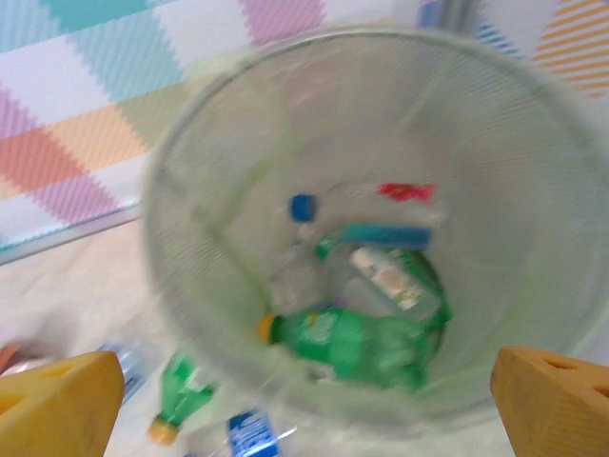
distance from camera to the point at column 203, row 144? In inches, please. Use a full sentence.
Looking through the camera, the point at column 203, row 144 is about 9.9in away.
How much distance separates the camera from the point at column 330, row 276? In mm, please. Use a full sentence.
Looking through the camera, the point at column 330, row 276 is about 400mm away.
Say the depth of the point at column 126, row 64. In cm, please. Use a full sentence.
The depth of the point at column 126, row 64 is 39.9cm.
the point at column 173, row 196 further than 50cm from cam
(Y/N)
N
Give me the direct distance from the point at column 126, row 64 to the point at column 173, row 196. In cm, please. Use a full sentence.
Measured in 3D, the distance from the point at column 126, row 64 to the point at column 173, row 196 is 25.5cm.
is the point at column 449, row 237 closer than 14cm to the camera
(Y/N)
N
